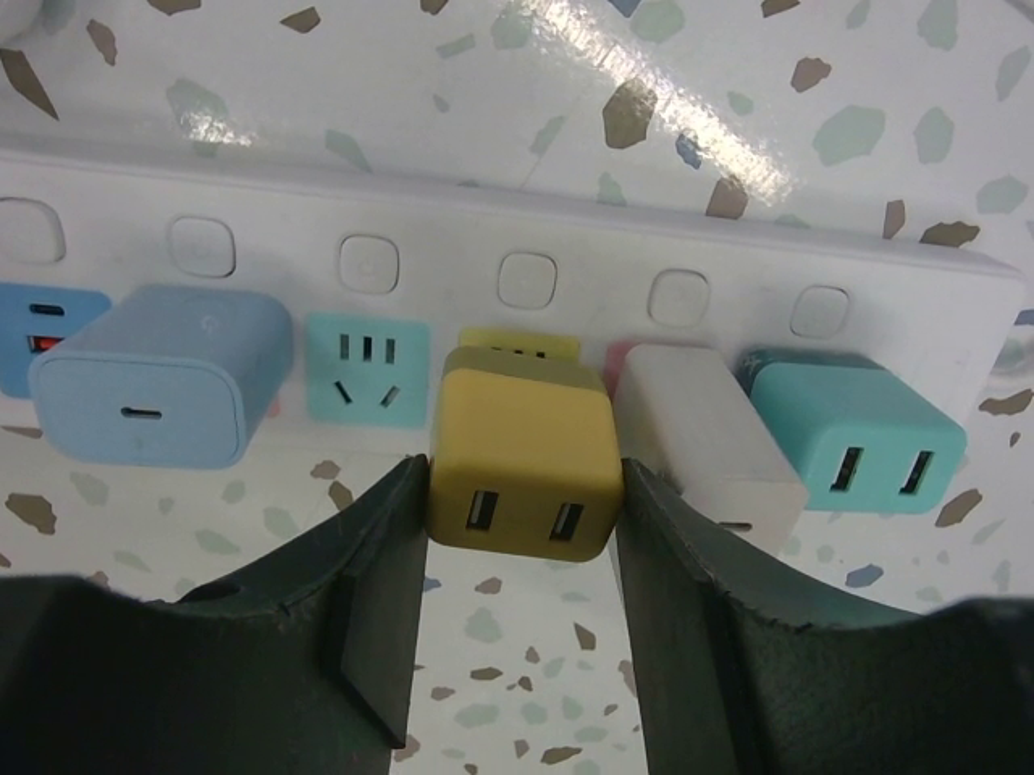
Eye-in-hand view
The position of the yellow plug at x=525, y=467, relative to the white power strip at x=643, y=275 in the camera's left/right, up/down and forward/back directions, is 3 cm left, 5 cm down and 4 cm back.
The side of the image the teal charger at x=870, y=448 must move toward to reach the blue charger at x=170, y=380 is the left.
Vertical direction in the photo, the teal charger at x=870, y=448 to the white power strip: up.
